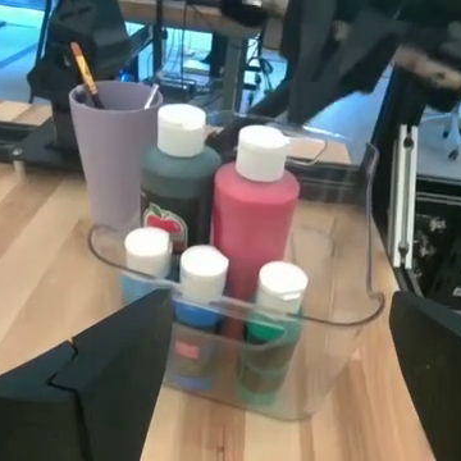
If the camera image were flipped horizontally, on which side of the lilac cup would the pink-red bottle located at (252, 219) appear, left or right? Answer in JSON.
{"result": "left"}
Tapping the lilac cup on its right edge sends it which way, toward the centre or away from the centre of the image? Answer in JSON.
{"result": "away from the centre"}
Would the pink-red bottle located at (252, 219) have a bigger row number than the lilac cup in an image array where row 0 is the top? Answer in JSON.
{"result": "yes"}
